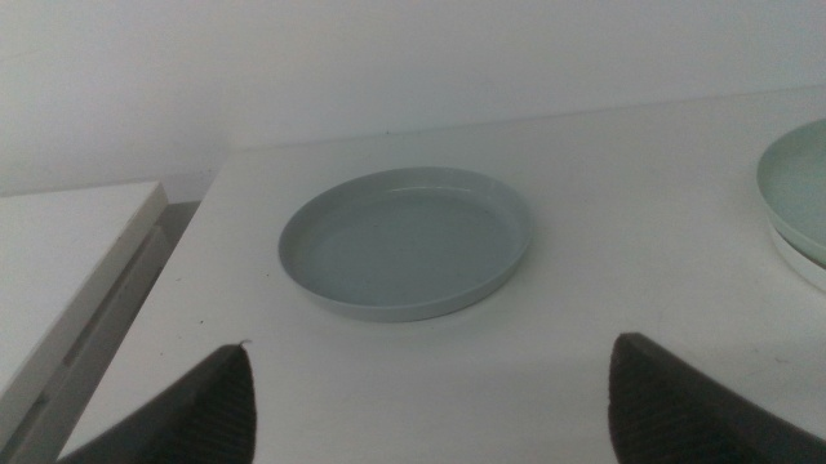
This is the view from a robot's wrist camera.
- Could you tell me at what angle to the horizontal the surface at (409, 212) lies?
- 0 degrees
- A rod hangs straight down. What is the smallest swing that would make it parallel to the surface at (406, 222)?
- 90 degrees
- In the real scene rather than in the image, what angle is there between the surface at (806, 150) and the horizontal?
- 69 degrees
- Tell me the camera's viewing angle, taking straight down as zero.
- 57 degrees
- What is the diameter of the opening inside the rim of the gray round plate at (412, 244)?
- 0.18 metres
